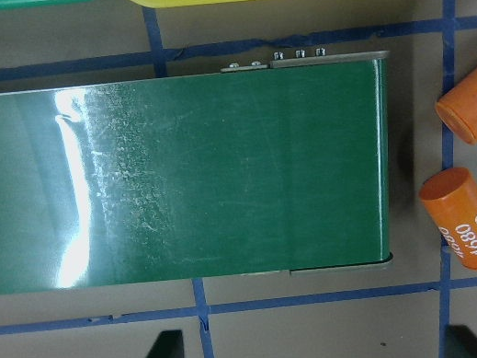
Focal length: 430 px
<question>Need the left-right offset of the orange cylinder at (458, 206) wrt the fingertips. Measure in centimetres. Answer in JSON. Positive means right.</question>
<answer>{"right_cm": 13.2}</answer>
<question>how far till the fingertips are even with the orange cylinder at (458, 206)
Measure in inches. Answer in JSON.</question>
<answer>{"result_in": 7.4}</answer>
